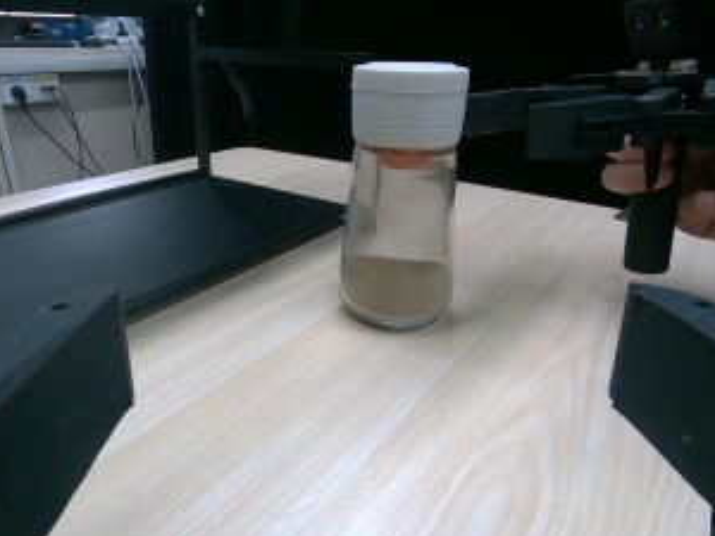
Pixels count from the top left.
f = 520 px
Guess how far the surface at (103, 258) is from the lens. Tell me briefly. From the lens, the surface at (103, 258) is about 35.4cm away.
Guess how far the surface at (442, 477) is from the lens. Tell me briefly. From the lens, the surface at (442, 477) is about 19.7cm away.
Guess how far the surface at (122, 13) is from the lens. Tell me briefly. From the lens, the surface at (122, 13) is about 42.4cm away.
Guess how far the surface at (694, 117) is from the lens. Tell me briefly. From the lens, the surface at (694, 117) is about 25.7cm away.
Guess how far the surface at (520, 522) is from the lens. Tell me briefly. From the lens, the surface at (520, 522) is about 18.0cm away.
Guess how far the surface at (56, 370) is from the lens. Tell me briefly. From the lens, the surface at (56, 370) is about 6.9cm away.
